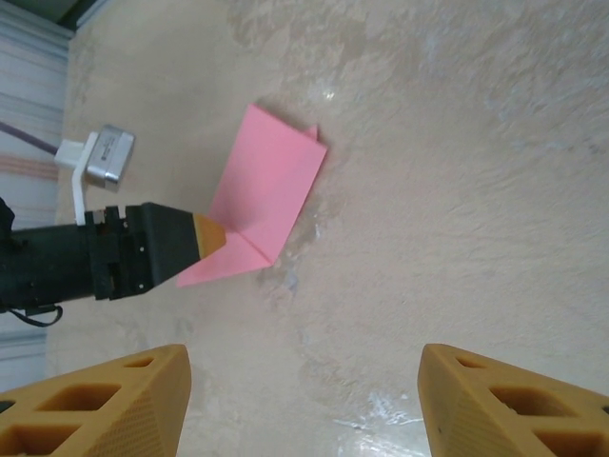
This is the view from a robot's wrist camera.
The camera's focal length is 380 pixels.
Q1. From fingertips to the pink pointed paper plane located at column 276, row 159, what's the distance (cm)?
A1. 23.3

